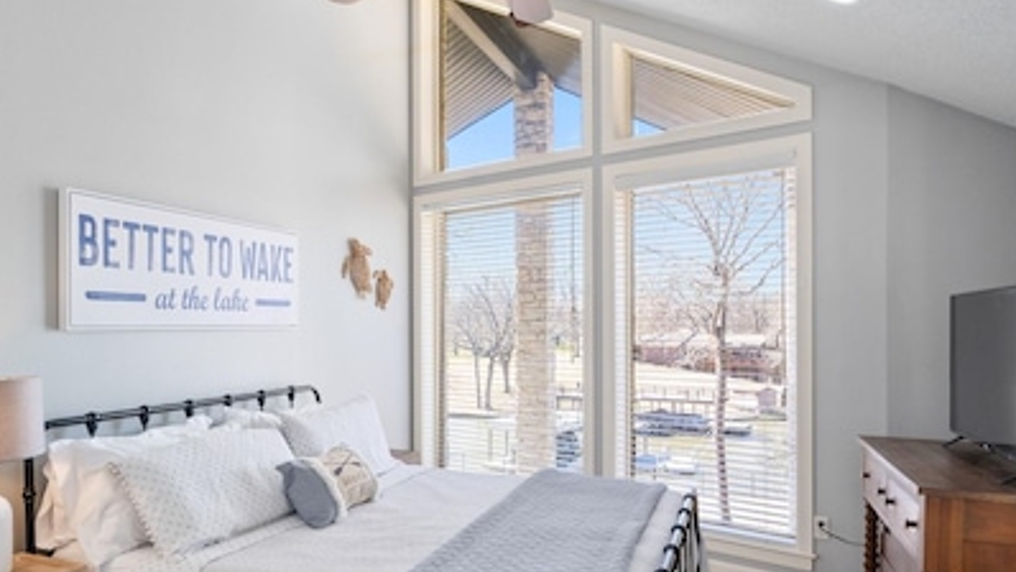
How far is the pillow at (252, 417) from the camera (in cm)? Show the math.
Edges: (214, 418), (281, 421)
True span ≈ 30.7 cm
Span in the image = √((281 − 214)² + (421 − 418)²) = 67 px
Focal length ≈ 710 px
Depth = focal length × true span / span in the image = 710 × 30.7 / 67 = 325.3 cm
